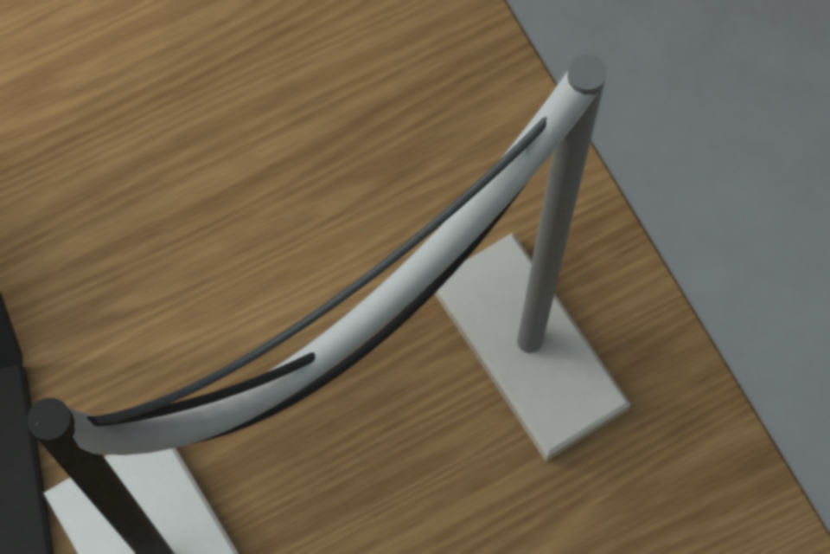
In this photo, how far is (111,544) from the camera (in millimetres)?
862

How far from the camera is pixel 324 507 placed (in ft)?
2.897

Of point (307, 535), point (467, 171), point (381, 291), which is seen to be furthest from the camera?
point (467, 171)

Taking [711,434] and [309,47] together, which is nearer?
[711,434]

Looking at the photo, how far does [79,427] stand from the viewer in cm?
60.0

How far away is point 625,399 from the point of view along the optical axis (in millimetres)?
887

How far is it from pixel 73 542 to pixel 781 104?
3.727 ft

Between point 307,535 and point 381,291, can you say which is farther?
point 307,535

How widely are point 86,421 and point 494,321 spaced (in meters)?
0.330

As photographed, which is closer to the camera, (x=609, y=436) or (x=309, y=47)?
(x=609, y=436)

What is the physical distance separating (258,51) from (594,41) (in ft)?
3.023

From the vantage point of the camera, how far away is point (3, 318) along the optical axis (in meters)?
0.874

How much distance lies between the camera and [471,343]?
0.898 metres

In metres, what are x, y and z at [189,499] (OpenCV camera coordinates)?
(-0.111, 0.109, 0.869)

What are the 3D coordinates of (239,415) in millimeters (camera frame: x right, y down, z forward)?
(-69, 55, 695)

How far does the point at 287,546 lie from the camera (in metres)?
0.877

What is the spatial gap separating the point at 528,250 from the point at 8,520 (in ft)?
0.977

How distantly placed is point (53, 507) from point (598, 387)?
0.909 ft

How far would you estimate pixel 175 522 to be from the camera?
34.08 inches

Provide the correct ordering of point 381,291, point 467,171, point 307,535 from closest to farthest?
1. point 381,291
2. point 307,535
3. point 467,171

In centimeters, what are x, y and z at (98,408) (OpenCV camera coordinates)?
(-16.1, 6.7, 90.0)

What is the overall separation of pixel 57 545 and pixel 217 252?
171mm

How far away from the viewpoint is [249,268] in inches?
36.37
